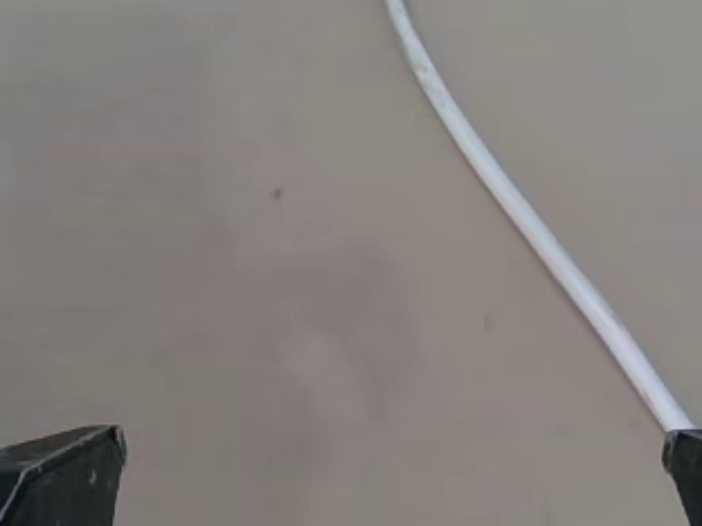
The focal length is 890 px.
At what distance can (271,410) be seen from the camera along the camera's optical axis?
0.224 m

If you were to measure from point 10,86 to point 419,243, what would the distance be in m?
0.129

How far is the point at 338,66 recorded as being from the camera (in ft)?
0.989

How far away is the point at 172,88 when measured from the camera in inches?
11.01

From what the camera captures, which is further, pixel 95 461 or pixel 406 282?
pixel 406 282

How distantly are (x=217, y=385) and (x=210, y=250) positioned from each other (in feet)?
0.139

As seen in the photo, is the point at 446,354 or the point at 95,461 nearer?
the point at 95,461

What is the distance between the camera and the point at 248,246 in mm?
253

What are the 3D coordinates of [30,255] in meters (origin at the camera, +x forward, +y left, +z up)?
(0.235, 0.085, 0.002)

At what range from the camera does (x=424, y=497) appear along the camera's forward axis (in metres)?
0.219

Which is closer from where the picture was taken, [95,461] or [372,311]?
[95,461]

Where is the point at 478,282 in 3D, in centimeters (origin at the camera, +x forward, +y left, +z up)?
(26.4, -3.7, -0.6)

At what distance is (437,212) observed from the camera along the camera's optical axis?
10.86 inches

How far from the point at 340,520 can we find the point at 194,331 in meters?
0.063

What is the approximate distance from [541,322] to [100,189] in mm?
132

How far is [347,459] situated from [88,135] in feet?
0.401

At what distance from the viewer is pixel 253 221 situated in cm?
25.8

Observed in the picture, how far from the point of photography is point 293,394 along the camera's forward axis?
22.9 cm

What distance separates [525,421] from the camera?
24.0cm

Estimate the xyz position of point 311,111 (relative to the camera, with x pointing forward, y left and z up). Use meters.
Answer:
(0.288, 0.013, 0.047)

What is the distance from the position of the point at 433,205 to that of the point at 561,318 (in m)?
0.052
